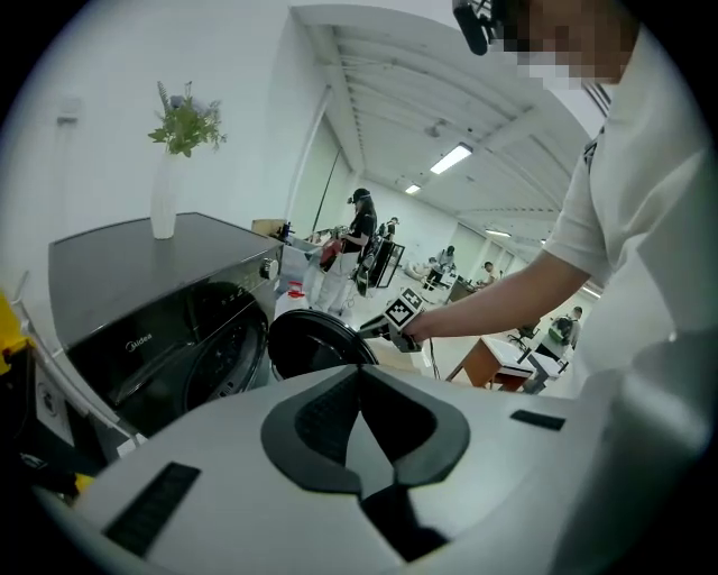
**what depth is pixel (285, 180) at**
Around 1.58 m

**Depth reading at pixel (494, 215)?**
Around 3.43 m

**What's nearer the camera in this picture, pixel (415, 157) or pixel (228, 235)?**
Pixel (228, 235)

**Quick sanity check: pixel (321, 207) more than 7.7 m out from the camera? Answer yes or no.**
No

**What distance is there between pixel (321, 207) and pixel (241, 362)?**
Around 3.49 m

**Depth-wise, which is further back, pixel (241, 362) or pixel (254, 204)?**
Pixel (254, 204)

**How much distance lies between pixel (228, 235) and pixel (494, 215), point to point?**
Around 5.16 m

